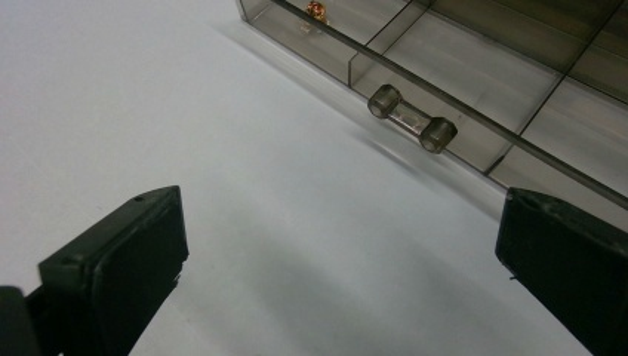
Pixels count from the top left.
What distance separates the white sheet seen at (148, 95) from the camera?
A: 0.069m
B: 0.163m
C: 0.106m
D: 0.250m
B
Find the distance between the surface at (350, 156) and the camera.
A: 0.300m
B: 0.140m
C: 1.365m
D: 0.640m
B
What is the distance between the white sheet seen at (148, 95) and the surface at (535, 119), measured point to point?
A: 0.271m
B: 0.184m
B
Along the viewing direction, how far away is the surface at (385, 202)?
A: 0.087m
B: 0.131m
B
Verify: the surface at (291, 238) has smaller depth from the camera than the surface at (209, 147).
A: Yes
B: No
A
